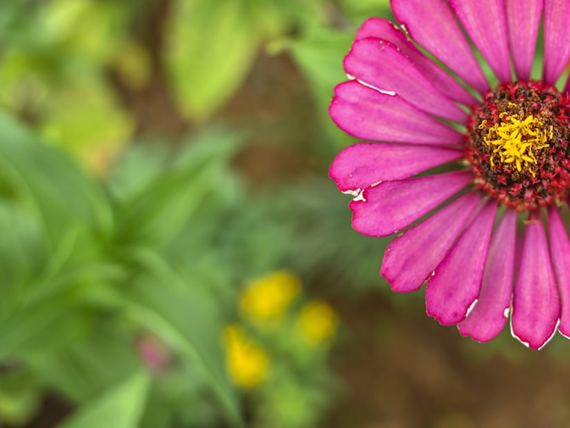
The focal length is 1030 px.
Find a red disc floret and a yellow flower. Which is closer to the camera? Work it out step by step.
Red disc floret: pixel (527, 145), depth ≈ 18.9 cm
Yellow flower: pixel (244, 358), depth ≈ 32.0 cm
Comparison: 18.9 < 32.0
Answer: red disc floret
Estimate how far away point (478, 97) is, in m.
0.20
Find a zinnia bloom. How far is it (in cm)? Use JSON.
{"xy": [529, 143], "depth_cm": 18.9}
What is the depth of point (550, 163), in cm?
19.2
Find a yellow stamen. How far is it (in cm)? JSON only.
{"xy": [517, 141], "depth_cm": 18.9}
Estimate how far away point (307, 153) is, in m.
0.40
